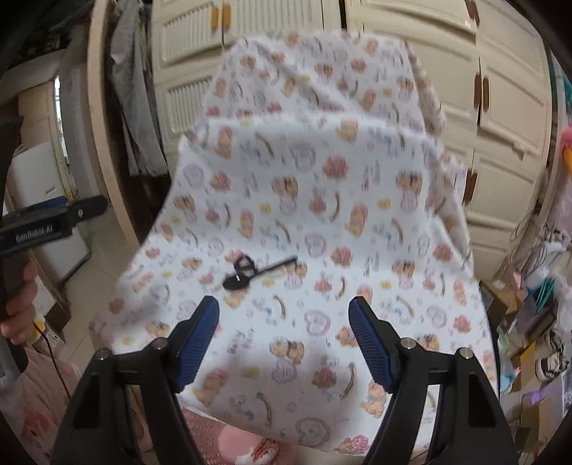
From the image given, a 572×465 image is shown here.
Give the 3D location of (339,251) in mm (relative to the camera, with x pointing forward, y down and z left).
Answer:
(318, 15, -82)

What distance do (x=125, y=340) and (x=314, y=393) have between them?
24.2 cm

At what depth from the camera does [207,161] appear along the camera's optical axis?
296mm

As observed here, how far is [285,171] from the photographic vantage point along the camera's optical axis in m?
0.28

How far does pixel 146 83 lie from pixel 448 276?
0.90 m

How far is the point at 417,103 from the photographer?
1.006ft

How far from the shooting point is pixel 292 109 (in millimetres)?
391

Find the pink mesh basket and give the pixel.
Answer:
[229,440]

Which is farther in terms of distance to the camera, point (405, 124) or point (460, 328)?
point (405, 124)

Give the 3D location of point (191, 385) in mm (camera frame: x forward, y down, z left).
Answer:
(177, 150, 97)

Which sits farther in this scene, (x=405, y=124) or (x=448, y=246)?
(x=405, y=124)

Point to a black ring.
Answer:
[247,270]

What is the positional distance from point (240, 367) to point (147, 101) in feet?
2.34

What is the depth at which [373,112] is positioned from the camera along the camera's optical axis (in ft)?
1.17

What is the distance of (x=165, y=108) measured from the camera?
0.51 m

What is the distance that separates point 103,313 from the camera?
0.24 metres

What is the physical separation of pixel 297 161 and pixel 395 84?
288 millimetres

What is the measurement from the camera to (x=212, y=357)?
208 mm

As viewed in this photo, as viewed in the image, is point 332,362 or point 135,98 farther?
point 135,98
